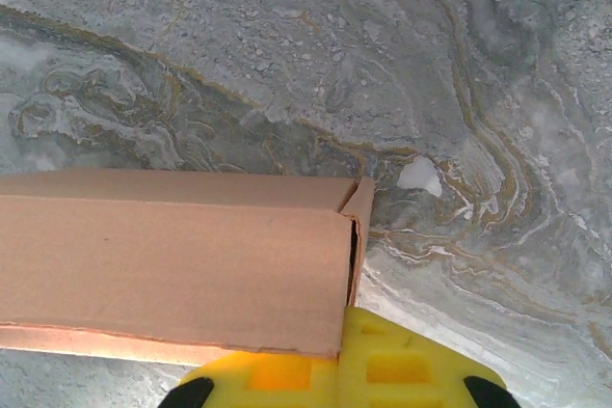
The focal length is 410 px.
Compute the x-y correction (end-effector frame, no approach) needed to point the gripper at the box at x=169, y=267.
3.7 centimeters to the left, 1.7 centimeters up
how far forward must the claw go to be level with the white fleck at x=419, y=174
11.1 centimeters
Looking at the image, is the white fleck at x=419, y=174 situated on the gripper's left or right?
right
